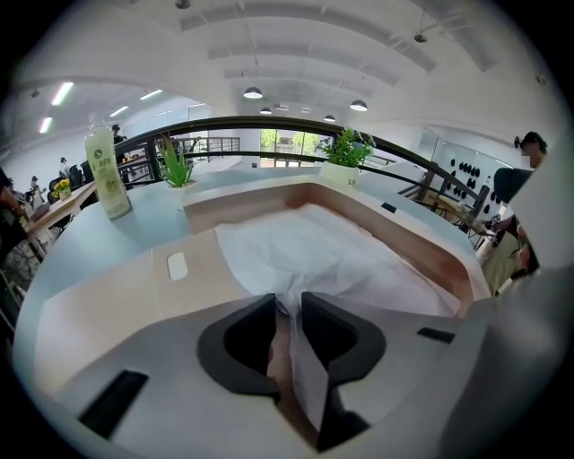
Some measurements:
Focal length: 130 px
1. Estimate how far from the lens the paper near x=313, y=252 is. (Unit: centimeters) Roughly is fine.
Looks like 13 centimeters.
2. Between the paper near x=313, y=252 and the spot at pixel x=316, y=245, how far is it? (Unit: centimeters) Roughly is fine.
Around 1 centimeter, point to point.
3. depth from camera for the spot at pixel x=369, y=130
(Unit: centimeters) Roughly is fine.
Maybe 406 centimeters.
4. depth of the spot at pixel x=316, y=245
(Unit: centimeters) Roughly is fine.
It's 14 centimeters away.
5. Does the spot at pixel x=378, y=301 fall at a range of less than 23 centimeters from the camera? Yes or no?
yes
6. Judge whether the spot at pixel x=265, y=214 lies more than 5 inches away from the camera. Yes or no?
yes
